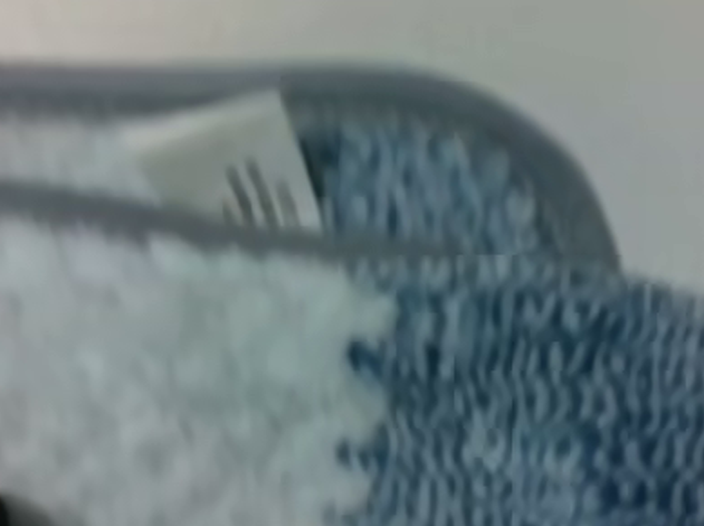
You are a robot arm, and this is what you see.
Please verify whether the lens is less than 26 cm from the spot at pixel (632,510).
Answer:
yes
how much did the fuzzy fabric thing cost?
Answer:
can't tell from the photo
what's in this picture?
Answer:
a blurry close-up of a fuzzy blue and white fabric item with grey edging and a small tag sticking out, against a pale background.
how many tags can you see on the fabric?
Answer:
there's just one tag.
